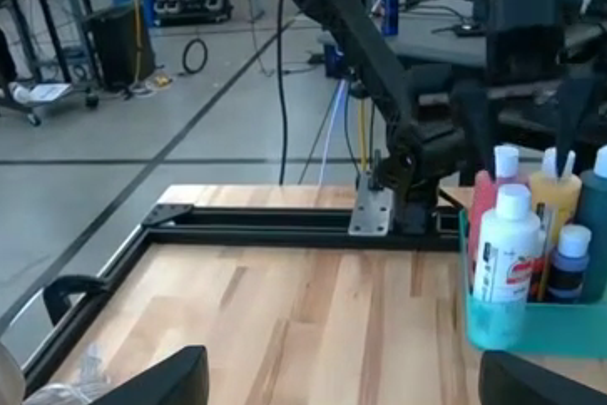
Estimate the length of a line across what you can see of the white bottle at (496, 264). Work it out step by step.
Actual size: about 5.0 cm
Endpoints: (475, 261), (532, 271)
Size in pixels = sqrt((532 - 475)^2 + (271 - 261)^2) = 58 px
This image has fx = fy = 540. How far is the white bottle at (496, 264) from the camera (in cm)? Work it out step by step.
Distance = focal length * actual size / size in pixels = 540 * 5.0 / 58 = 46.6 cm
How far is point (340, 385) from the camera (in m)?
0.514
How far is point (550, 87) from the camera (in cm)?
44.2
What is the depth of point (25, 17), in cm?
400.1
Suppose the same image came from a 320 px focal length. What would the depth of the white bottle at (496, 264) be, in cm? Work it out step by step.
Distance = focal length * actual size / size in pixels = 320 * 5.0 / 58 = 27.6 cm
